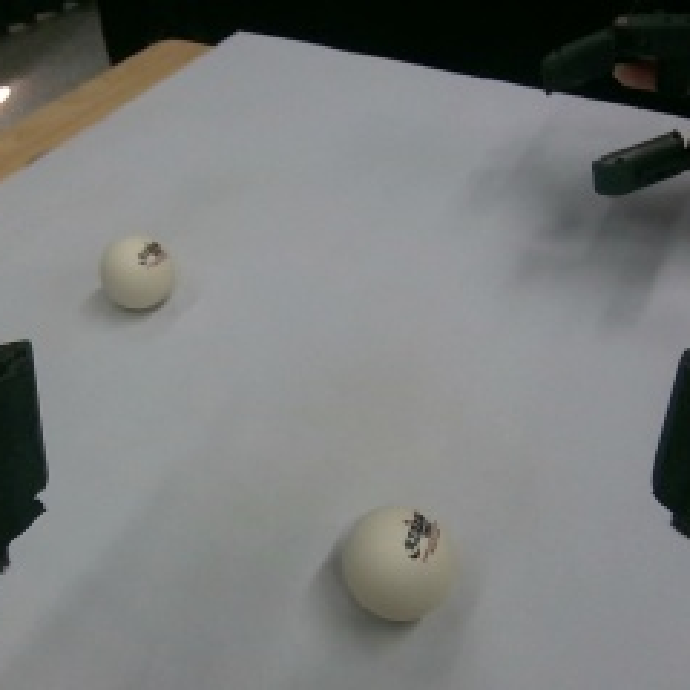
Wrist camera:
Hey, quick question: would the white ping-pong ball at column 136, row 260 be too wide for the gripper if the fingers open to 0.09 m? No.
To bring the white table tennis ball at column 398, row 556 over to the white ping-pong ball at column 136, row 260, does the robot need to move it down or up in the image? up
The white ping-pong ball at column 136, row 260 doesn't move. Which way, right or left, does the white table tennis ball at column 398, row 556 need to travel in the image to reach it? left
